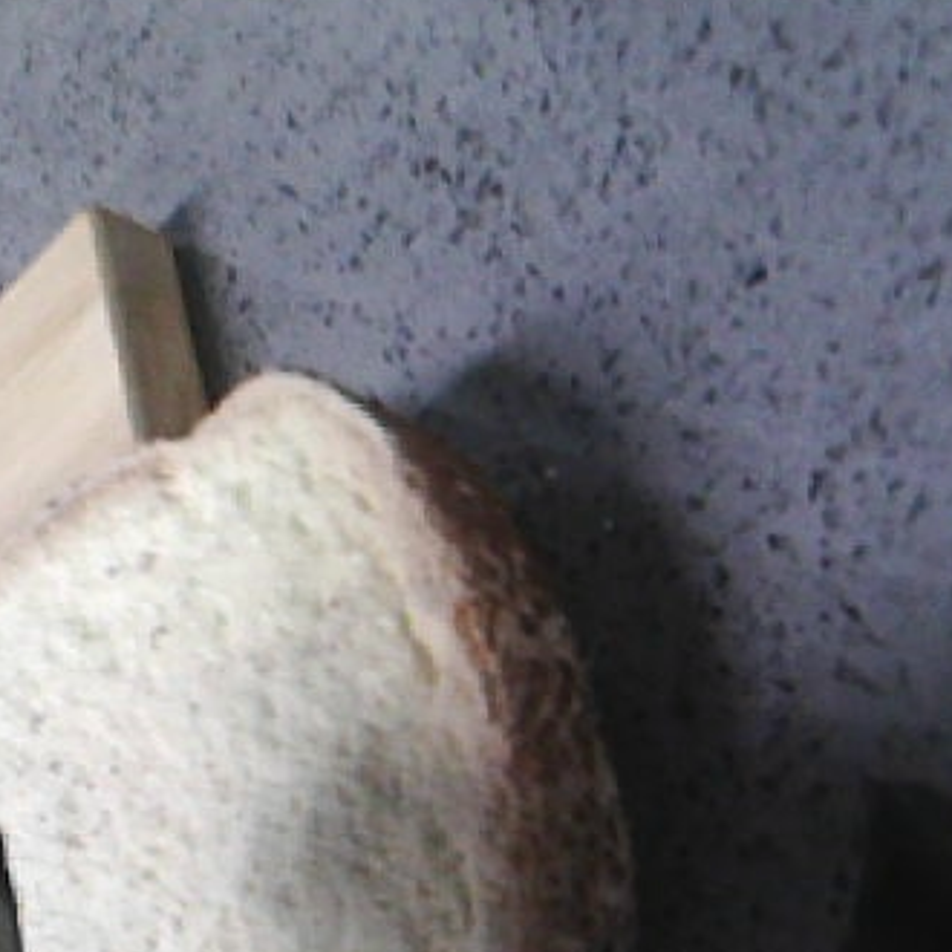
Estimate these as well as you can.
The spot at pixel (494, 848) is 1.3 in above the countertop.
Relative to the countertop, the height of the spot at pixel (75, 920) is 1.3 in.
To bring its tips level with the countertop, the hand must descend 1.6 in.
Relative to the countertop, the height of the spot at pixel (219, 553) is 1.3 in.
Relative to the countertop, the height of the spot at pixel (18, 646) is 1.3 in.
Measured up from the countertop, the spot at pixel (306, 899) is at 1.3 in.
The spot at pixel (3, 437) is 0.7 in above the countertop.
